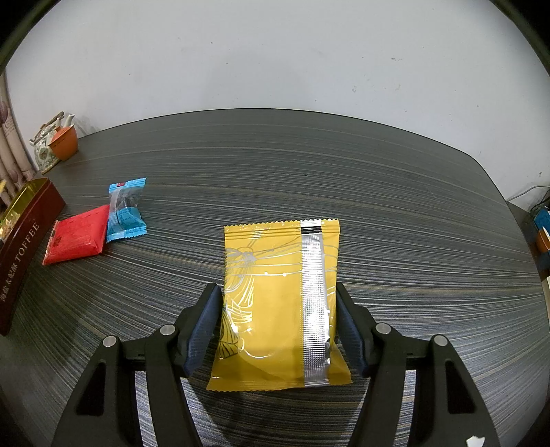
The camera is separated from pixel x=386, y=270 by 0.137 metres.
The Euclidean distance from pixel x=293, y=293 to pixel x=328, y=410 measures 0.072 metres.
The depth at pixel x=328, y=410 is 0.082 metres.
From the lens, pixel x=293, y=293 is about 0.104 metres away.
The range from the camera to pixel x=316, y=163 is 0.218 metres.
The depth of pixel x=121, y=286 is 0.128 metres.
